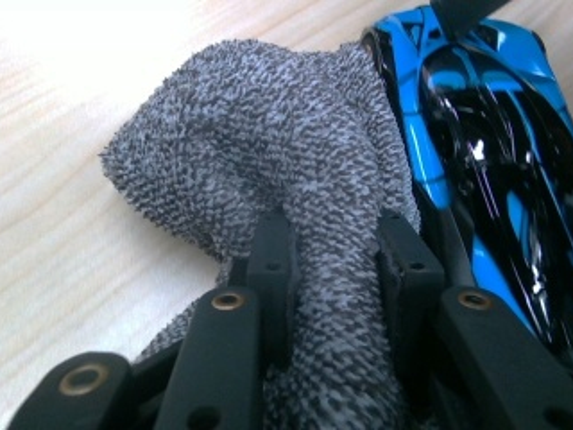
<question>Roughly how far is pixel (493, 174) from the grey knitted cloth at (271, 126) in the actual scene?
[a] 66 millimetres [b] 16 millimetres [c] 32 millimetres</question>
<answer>[a]</answer>
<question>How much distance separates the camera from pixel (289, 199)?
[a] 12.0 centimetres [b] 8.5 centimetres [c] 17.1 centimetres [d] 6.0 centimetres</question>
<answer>[b]</answer>
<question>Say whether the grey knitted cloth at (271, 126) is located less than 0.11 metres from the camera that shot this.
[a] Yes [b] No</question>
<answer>[a]</answer>
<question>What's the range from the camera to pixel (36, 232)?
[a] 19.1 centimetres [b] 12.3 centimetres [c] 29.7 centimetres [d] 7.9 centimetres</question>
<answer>[b]</answer>
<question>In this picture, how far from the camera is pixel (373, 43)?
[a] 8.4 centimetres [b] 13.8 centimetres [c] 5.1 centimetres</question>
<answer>[b]</answer>
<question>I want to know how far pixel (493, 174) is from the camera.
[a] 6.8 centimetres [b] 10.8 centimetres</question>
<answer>[b]</answer>
